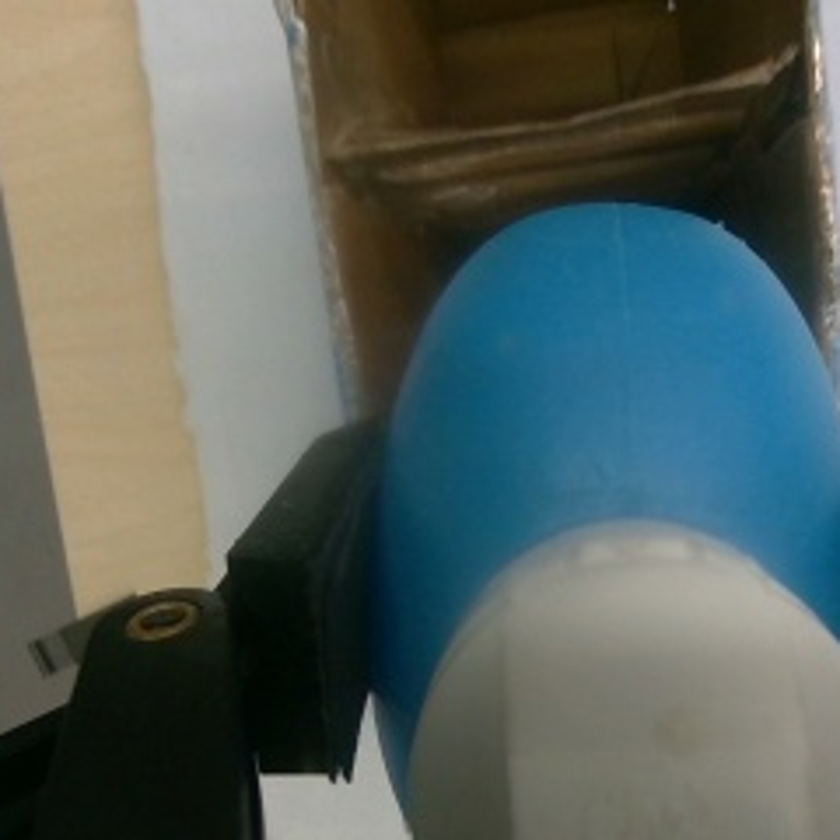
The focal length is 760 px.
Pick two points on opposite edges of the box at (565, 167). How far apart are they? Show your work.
True span: about 10.3 cm
Endpoints: (318, 208), (815, 126)
Apparent span = sqrt((815 - 318)^2 + (208 - 126)^2) = 504 px
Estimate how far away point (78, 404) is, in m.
0.364
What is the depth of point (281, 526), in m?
0.077
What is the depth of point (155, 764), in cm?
5.3
